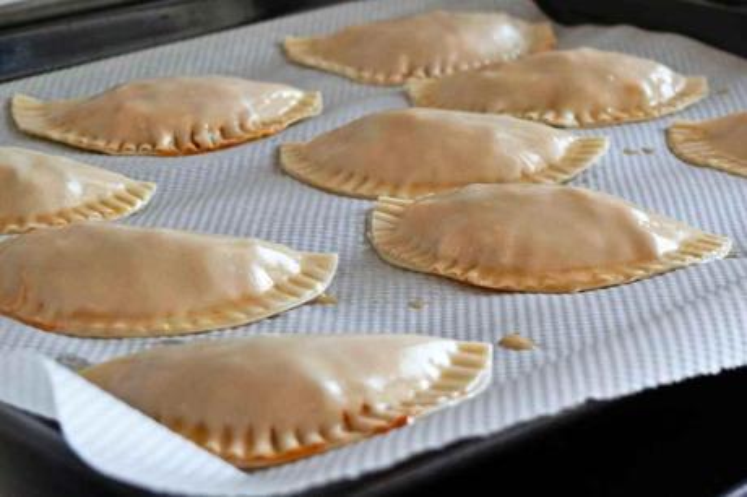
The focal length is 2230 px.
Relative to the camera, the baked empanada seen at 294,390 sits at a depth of sixty-six centimetres.
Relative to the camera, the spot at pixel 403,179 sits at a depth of eighty-six centimetres.
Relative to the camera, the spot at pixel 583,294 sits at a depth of seventy-six centimetres.
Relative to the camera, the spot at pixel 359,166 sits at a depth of eighty-seven centimetres.
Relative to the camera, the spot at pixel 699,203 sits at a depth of eighty-four centimetres.
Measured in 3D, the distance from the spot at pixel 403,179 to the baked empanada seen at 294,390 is twenty-two centimetres.
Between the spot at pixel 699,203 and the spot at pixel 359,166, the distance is thirteen centimetres.
